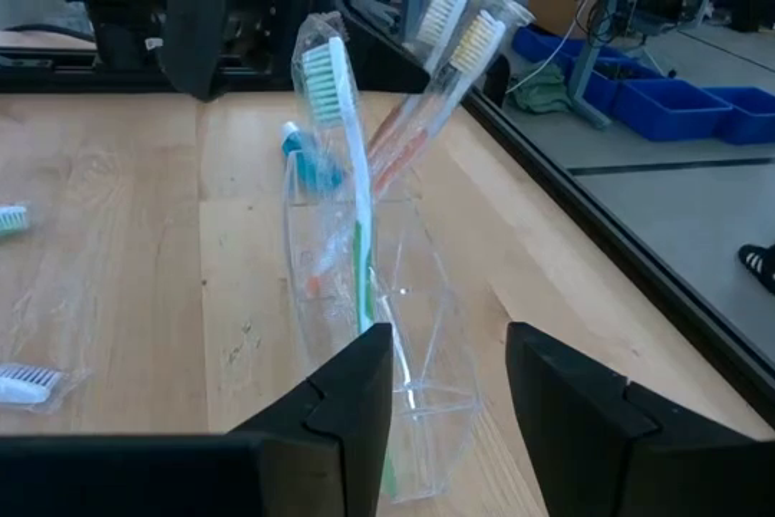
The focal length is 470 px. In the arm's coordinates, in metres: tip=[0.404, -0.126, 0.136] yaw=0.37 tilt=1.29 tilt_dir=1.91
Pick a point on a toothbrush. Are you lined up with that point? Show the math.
Toothbrush: at (17, 382)
Spot straight below the gripper: below the image
Gap right in the image: about -0.179 m
Gap up in the image: about 0.061 m
Image right, in the arm's axes = (cos(yaw), sin(yaw)) = (cos(0.37), sin(0.37)) = (0.932, 0.362)
Image up, in the arm's axes = (-sin(yaw), cos(yaw)) = (-0.362, 0.932)
Move = gap right * image right + gap up * image up = -0.179 * (0.932, 0.362) + 0.061 * (-0.362, 0.932) = (-0.189, -0.008) m
New position = tip + move = (0.404, -0.126) + (-0.189, -0.008) = (0.215, -0.134) m
Length of the move = sqrt((-0.189)^2 + (-0.008)^2) = 0.189 m
Lined up (within 0.02 m)? 0.189 >= 0.02, so no
